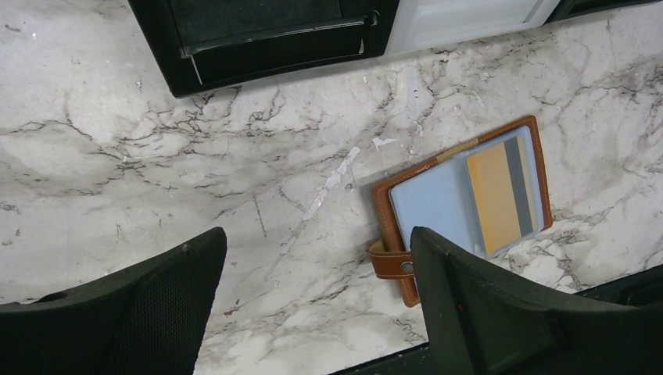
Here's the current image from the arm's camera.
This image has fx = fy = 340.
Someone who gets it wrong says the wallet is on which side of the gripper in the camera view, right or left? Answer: left
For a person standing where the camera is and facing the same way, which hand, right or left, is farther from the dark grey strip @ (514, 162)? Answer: left
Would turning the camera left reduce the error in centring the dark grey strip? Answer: no
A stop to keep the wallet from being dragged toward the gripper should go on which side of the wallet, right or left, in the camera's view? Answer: left
